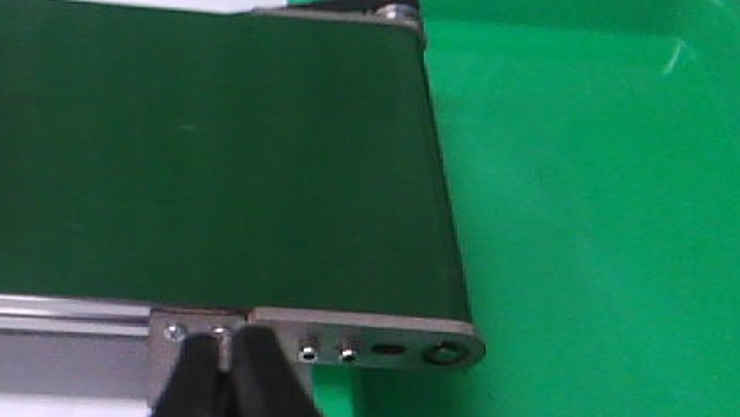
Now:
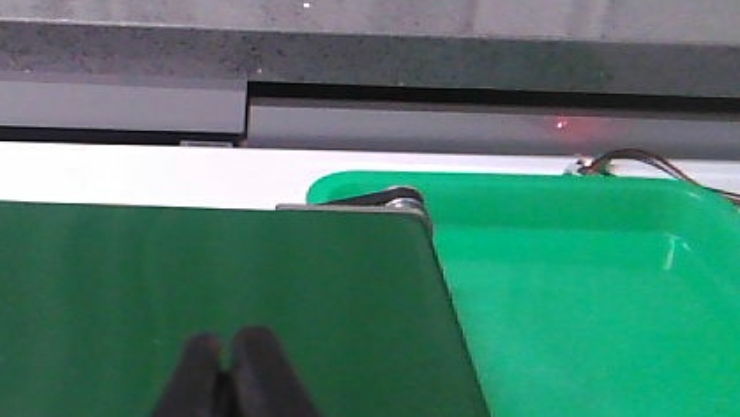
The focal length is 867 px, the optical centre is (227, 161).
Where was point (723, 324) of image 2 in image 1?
[715, 148]
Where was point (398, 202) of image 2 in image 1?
[390, 9]
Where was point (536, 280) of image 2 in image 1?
[527, 87]
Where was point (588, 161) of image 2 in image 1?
out of view
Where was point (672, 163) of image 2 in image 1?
out of view
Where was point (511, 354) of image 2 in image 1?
[490, 175]
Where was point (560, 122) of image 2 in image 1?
out of view
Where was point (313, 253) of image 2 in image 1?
[292, 74]
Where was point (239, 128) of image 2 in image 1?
out of view
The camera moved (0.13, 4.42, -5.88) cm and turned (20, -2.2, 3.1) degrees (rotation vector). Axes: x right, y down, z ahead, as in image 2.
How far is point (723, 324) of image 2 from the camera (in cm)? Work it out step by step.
Match in image 1: (715, 148)
Lens distortion: small
Without the rotation = (715, 148) rotated by (-20, 2.2, -3.1) degrees = (795, 435)
Disparity in y = 435 − 324 = 111 px
Pixels from centre = 435 − 161 = 274 px
Depth = (focal length × move down − pixels from centre × move ahead) / disparity = (867 × 4.42 − 274 × (-5.88)) / 111 = (3832.14 − (-1611.12)) / 111 = 5443.26 / 111 = 49.0 cm
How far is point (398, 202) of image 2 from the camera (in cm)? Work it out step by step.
Match in image 1: (390, 9)
Lens distortion: small
Without the rotation = (390, 9) rotated by (-20, 2.2, -3.1) degrees = (425, 305)
Disparity in y = 305 − 202 = 103 px
Pixels from centre = 305 − 161 = 144 px
Depth = (focal length × move down − pixels from centre × move ahead) / disparity = (867 × 4.42 − 144 × (-5.88)) / 103 = (3832.14 − (-846.72)) / 103 = 4678.86 / 103 = 45.4 cm
